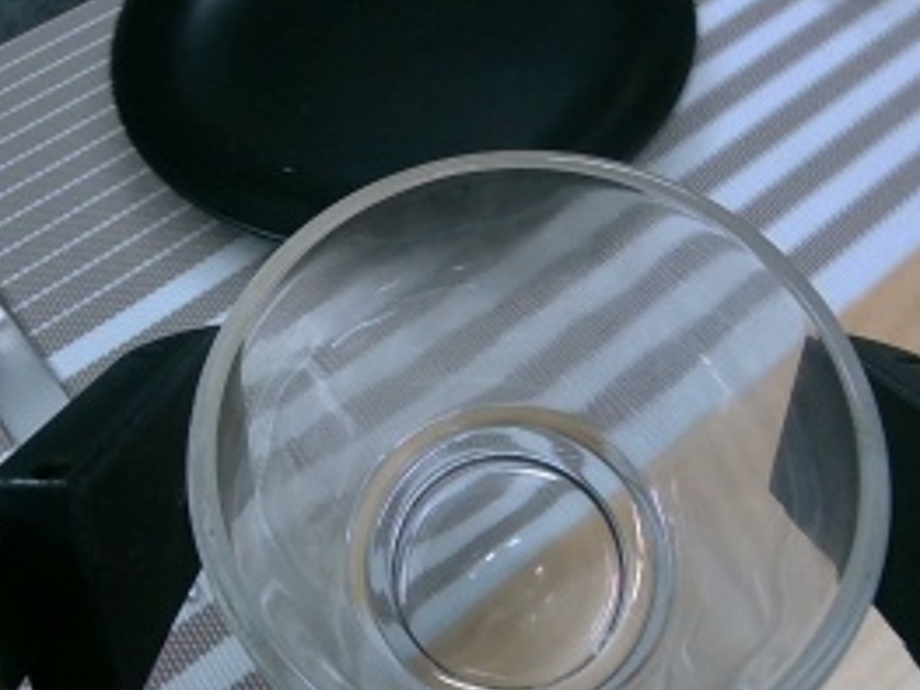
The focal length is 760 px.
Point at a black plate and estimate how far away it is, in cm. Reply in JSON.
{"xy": [337, 57], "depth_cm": 29.4}
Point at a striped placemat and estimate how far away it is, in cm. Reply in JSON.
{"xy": [890, 78], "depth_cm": 28.5}
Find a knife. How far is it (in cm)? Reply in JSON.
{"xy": [29, 394], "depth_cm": 24.3}
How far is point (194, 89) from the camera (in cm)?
28.5
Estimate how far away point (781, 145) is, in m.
0.274
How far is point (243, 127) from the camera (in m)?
0.279
